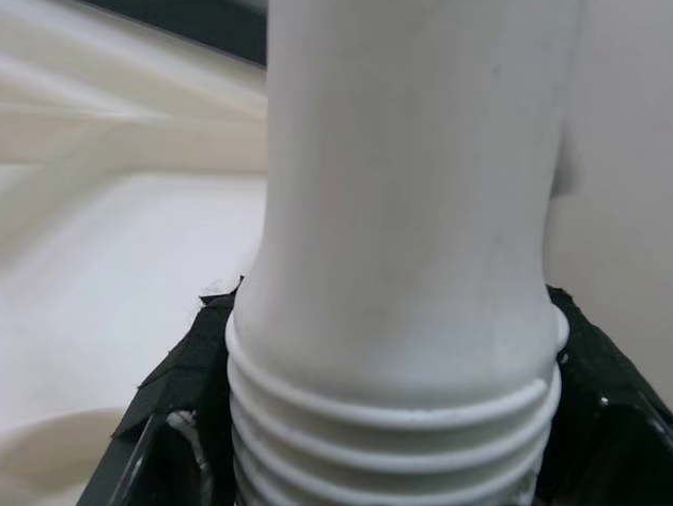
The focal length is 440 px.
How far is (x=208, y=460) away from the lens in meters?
0.061

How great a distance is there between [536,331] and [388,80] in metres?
0.040

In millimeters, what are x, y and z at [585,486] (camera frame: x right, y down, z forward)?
(36, 33, 61)

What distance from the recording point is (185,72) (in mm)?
291

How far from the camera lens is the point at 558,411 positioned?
6.4 cm

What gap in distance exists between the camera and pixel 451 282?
5.4 cm

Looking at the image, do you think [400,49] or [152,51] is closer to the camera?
[400,49]

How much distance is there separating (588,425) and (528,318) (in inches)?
0.67

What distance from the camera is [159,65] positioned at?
0.956 ft

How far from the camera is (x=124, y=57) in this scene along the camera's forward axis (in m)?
0.292

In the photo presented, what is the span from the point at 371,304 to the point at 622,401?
3.6 centimetres

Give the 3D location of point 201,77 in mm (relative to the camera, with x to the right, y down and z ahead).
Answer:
(-90, -117, 290)

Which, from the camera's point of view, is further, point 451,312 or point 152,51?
point 152,51

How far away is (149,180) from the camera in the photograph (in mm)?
239

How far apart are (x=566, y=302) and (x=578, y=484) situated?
0.098 ft

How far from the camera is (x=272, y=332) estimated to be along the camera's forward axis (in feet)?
0.192

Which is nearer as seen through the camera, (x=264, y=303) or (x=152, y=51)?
(x=264, y=303)

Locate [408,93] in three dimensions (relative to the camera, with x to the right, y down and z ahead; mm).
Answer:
(9, -20, 56)

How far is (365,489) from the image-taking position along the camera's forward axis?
54 millimetres

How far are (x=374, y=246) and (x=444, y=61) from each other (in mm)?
25

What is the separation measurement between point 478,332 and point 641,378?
2.8 cm
